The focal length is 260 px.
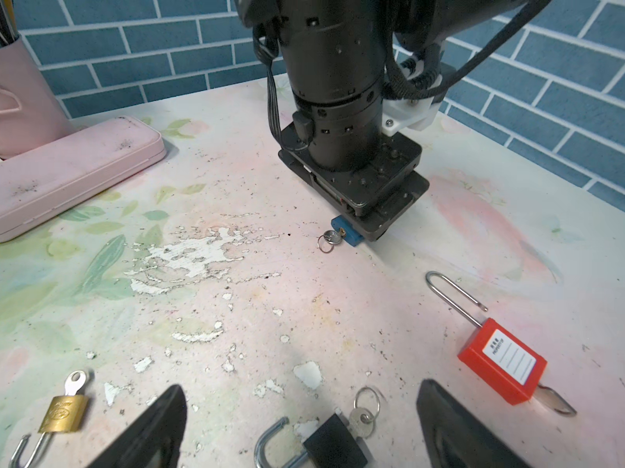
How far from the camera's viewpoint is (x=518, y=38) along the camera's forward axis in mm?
423

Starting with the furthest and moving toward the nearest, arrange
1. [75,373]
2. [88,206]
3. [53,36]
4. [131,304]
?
[53,36]
[88,206]
[131,304]
[75,373]

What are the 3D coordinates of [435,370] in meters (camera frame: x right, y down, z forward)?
(0.098, 0.102, 0.213)

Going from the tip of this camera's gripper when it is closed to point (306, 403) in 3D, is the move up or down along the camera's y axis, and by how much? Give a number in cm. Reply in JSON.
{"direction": "down", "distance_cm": 6.1}

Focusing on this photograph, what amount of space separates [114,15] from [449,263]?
1.899 ft

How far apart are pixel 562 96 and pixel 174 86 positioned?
0.641 meters

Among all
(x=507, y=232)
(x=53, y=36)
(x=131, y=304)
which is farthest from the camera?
(x=53, y=36)

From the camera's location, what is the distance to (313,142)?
0.185 meters

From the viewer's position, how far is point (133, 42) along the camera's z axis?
1.430ft

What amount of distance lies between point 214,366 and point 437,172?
36.3 cm

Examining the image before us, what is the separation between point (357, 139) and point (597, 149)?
0.433 meters

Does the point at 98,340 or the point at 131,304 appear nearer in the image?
the point at 98,340

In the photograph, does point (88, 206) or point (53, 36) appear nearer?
point (88, 206)

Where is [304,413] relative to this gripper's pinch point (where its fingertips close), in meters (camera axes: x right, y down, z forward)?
(0.000, 0.066, 0.091)

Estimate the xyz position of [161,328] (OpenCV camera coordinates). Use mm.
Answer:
(-125, 73, 208)

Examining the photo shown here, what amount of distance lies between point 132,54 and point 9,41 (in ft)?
0.696

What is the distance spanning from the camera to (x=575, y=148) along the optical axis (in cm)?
41.5

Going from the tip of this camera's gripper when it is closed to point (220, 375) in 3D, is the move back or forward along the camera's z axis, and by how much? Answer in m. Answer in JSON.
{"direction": "forward", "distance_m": 0.099}

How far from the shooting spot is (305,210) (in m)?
0.313

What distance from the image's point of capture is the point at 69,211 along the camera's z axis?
277 millimetres

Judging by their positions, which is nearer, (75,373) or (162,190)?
(75,373)

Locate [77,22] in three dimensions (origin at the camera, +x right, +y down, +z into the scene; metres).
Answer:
(-0.349, -0.293, 0.384)

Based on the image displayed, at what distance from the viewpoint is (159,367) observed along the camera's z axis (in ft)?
0.624

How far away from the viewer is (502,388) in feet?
0.657

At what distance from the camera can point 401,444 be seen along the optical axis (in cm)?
17.9

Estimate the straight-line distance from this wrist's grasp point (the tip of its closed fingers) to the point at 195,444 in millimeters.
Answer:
127

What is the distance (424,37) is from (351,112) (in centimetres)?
4.7
